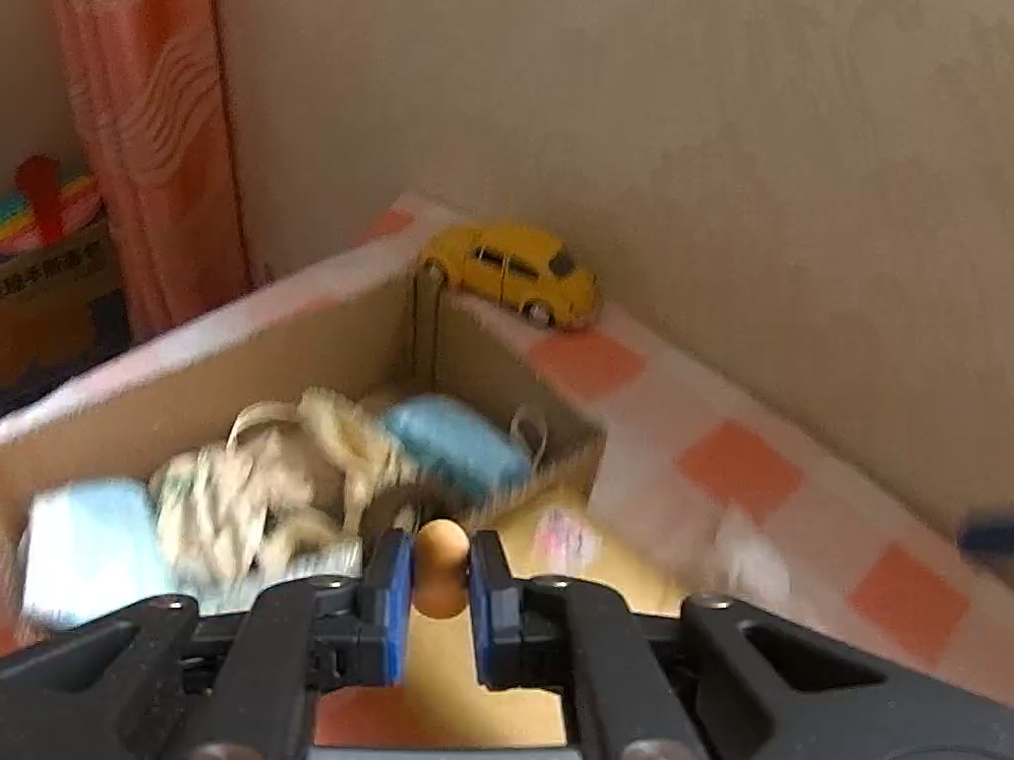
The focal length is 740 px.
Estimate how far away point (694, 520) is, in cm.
32.8
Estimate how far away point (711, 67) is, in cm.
33.3
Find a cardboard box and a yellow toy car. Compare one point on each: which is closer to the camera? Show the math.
Cardboard box: pixel (398, 336), depth ≈ 36.9 cm
Yellow toy car: pixel (518, 264), depth ≈ 43.0 cm
Depths: 36.9 < 43.0
Closer to the camera: cardboard box
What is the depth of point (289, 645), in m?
0.088
